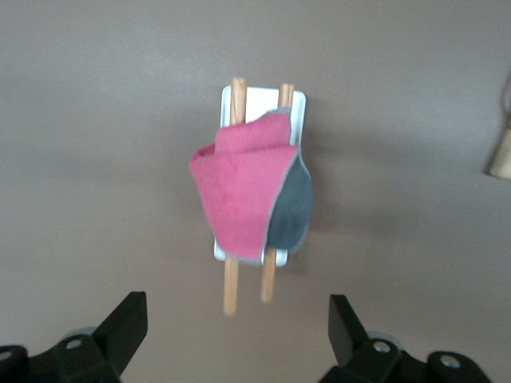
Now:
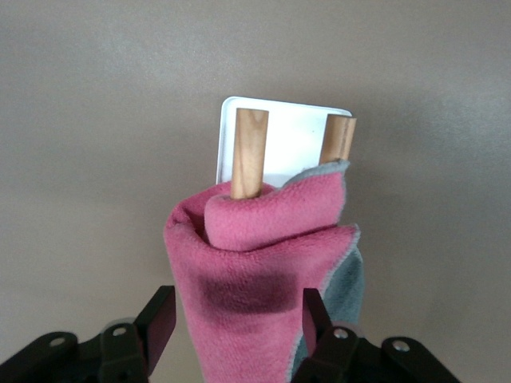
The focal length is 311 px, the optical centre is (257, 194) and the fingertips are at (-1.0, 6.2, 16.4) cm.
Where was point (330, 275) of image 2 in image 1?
[285, 173]
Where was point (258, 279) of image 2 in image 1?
[245, 168]
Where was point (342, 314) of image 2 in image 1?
[298, 208]
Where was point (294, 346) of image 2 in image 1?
[267, 218]
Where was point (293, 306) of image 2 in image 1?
[265, 189]
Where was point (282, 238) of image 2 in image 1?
[257, 147]
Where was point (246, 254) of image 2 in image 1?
[238, 155]
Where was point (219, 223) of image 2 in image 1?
[223, 138]
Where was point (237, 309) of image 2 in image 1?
[234, 187]
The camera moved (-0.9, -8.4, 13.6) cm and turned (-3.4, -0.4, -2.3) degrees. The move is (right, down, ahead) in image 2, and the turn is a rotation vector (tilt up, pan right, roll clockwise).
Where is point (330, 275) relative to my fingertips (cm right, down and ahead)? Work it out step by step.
Match in image 1: (285, 173)
Lens distortion: small
Without the rotation = (285, 173) rotated by (3.4, 0.4, 2.3) degrees = (289, 156)
Disparity in y = 156 − 275 = -119 px
Pixels from centre = 156 − 194 = -38 px
Depth = (focal length × move down − pixels from centre × move ahead) ÷ disparity = (311 × (-8.4) − (-38) × 13.6) ÷ (-119) = (-2612.4 − (-516.8)) ÷ (-119) = -2095.6 ÷ (-119) = 17.6 cm
Right of the camera = (x − centre x) × depth ÷ focal length = (330 − 257) × 17.6 ÷ 311 = 4.1 cm
Down from the camera = (y − centre y) × depth ÷ focal length = (275 − 194) × 17.6 ÷ 311 = 4.6 cm
From the fingertips = (right, down, depth) − fingertips = (4.1, 4.6, 17.6) − (-1.0, 6.2, 16.4) = (5.1, -1.6, 1.2) cm
If I closed now, would that point be between the fingertips? no
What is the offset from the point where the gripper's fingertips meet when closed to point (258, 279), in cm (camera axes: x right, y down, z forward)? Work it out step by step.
Match in image 1: (245, 168)
Lens distortion: small
Without the rotation = (245, 168) rotated by (3.4, 0.4, 2.3) degrees = (249, 149)
Disparity in y = 149 − 279 = -130 px
Pixels from centre = 149 − 194 = -45 px
Depth = (focal length × move down − pixels from centre × move ahead) ÷ disparity = (311 × (-8.4) − (-45) × 13.6) ÷ (-130) = (-2612.4 − (-612)) ÷ (-130) = -2000.4 ÷ (-130) = 15.4 cm
Right of the camera = (x − centre x) × depth ÷ focal length = (258 − 257) × 15.4 ÷ 311 = 0.0 cm
Down from the camera = (y − centre y) × depth ÷ focal length = (279 − 194) × 15.4 ÷ 311 = 4.2 cm
From the fingertips = (right, down, depth) − fingertips = (0.0, 4.2, 15.4) − (-1.0, 6.2, 16.4) = (1.0, -2.0, -1.0) cm
If I closed now, would that point be between the fingertips? no
